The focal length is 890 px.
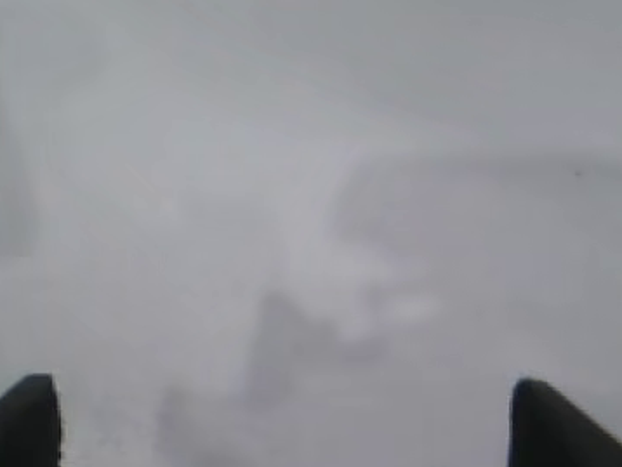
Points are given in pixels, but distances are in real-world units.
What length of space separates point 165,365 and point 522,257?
103mm

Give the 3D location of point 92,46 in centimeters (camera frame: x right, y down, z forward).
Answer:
(-6.7, -5.8, 27.1)

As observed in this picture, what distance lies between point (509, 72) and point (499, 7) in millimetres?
19

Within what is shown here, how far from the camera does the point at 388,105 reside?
0.816ft

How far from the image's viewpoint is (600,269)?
23.2 cm

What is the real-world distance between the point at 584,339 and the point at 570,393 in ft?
0.05

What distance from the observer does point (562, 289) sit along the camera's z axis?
233 millimetres

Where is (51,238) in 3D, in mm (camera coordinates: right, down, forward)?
(-78, 2, 265)

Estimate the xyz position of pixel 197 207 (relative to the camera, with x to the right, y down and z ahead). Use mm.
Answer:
(-33, -8, 257)

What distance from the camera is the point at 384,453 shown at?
0.24 meters

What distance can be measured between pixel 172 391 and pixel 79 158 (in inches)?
2.97

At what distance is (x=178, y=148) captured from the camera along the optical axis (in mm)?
260

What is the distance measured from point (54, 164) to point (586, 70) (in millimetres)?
155

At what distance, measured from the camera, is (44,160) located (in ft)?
0.88

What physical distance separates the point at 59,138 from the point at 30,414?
175 mm

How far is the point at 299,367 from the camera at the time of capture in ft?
0.80

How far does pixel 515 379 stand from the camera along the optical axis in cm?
23.3

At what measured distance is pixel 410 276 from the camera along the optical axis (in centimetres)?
24.2
